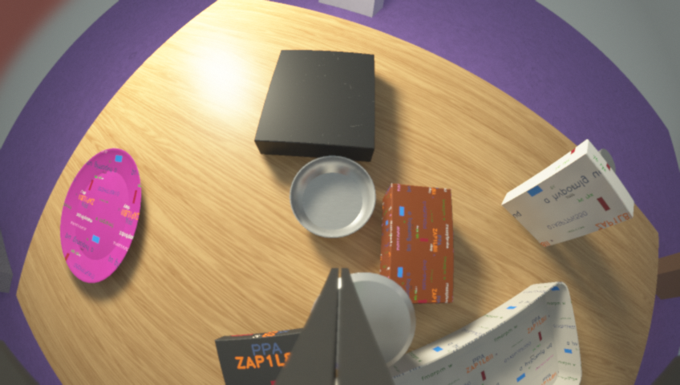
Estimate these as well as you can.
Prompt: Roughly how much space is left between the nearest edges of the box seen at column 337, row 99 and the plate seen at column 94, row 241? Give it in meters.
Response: 0.160m.

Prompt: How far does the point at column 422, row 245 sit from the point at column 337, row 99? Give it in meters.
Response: 0.179m.

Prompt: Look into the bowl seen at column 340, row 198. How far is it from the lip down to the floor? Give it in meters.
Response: 0.017m.

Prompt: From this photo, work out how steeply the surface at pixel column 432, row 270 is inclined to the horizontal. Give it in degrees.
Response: 0°.

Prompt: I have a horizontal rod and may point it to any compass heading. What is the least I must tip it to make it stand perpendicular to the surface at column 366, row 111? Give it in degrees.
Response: 90°.

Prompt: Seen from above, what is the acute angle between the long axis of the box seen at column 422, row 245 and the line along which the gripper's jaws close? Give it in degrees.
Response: 87°.

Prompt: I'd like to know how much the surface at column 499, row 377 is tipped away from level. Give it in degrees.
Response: 0°.

